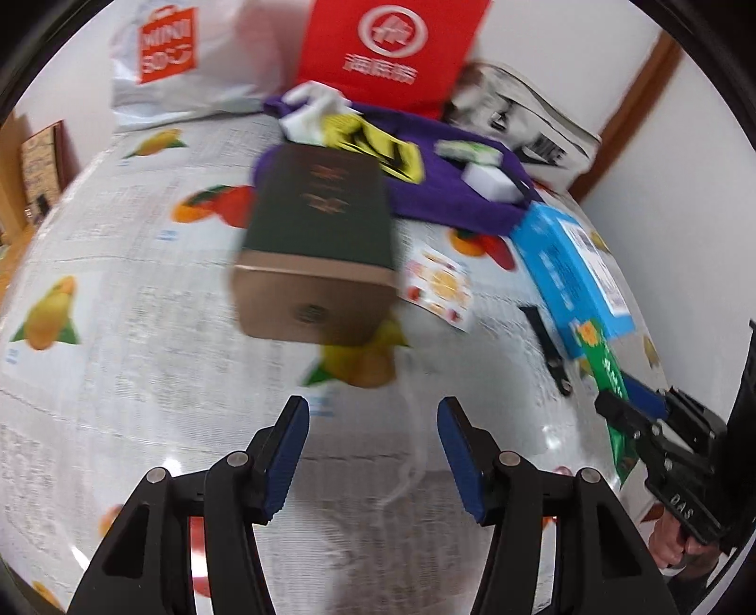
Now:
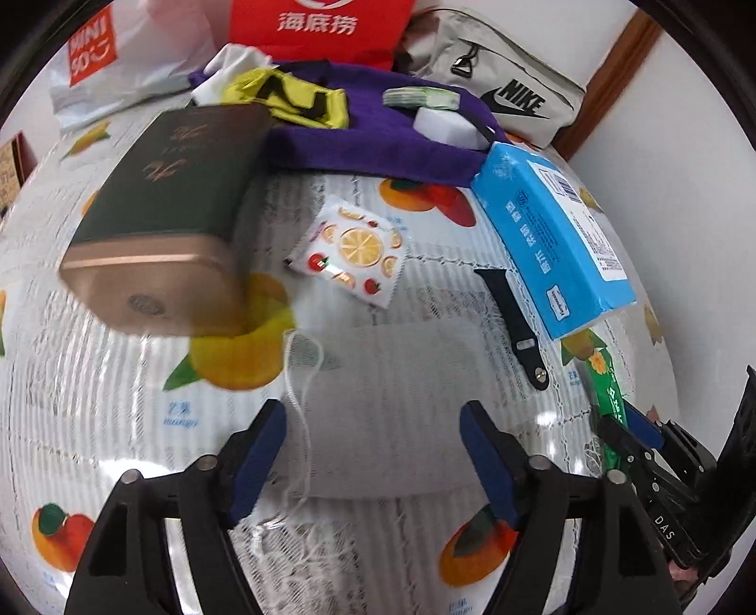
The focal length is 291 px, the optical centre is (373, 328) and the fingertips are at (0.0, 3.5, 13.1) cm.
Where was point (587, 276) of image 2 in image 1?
[600, 312]
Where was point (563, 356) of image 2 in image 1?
[581, 373]
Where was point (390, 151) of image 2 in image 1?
[456, 206]
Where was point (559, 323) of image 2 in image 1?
[578, 347]
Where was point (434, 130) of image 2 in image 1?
[482, 185]
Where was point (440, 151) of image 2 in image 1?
[492, 208]
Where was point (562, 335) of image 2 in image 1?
[580, 357]
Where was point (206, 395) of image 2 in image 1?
[341, 391]
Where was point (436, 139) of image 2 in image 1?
[484, 193]
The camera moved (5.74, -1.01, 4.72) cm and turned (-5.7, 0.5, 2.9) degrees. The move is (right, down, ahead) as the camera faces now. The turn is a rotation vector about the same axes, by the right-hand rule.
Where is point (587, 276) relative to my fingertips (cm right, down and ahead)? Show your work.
Same point in image 1: (600, 312)
Lens distortion: too large to triangulate
Depth: about 14.6 cm
Right of the camera: about 13.6 cm
Down from the camera: about -3.4 cm
Offset = (right, down, depth) - fingertips = (13.6, -3.4, 14.6) - (0.0, 3.5, 13.1) = (13.6, -6.9, 1.5) cm
Between the fingers? no
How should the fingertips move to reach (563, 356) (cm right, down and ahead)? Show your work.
Same point in image 1: (581, 373)
Lens distortion: too large to triangulate
Depth: about 18.4 cm
Right of the camera: about 14.4 cm
Down from the camera: about 2.1 cm
Offset = (right, down, depth) - fingertips = (14.4, 2.1, 18.4) - (0.0, 3.5, 13.1) = (14.4, -1.4, 5.3) cm
Between the fingers? no
